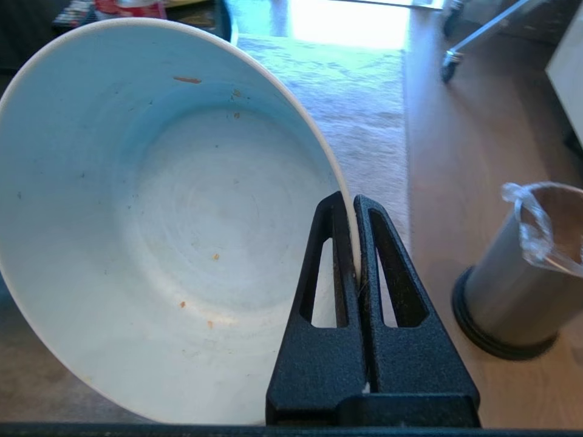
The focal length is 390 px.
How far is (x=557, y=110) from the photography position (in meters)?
1.31

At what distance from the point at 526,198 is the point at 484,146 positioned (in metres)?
0.65

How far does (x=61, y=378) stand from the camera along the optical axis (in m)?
0.77

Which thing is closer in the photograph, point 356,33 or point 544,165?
point 544,165

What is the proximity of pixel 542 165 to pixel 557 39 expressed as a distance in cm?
80.4

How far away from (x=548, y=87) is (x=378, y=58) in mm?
644

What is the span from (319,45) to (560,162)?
95.4 cm

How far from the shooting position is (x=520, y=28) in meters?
1.59

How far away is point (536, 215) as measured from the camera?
23.98 inches

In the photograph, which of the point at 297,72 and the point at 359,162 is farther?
the point at 297,72

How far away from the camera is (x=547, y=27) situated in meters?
1.55

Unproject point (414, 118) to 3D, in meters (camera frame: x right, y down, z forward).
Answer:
(0.405, -0.330, 1.267)

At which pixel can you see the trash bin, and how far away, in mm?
(542, 270), 627 mm

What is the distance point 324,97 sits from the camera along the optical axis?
132.2cm

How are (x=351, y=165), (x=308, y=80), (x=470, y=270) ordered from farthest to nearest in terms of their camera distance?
1. (x=308, y=80)
2. (x=351, y=165)
3. (x=470, y=270)

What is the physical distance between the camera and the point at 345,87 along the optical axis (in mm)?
1356

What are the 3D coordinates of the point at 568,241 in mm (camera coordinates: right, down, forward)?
(455, 38, 612)

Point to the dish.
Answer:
(160, 213)

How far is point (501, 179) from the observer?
1098mm
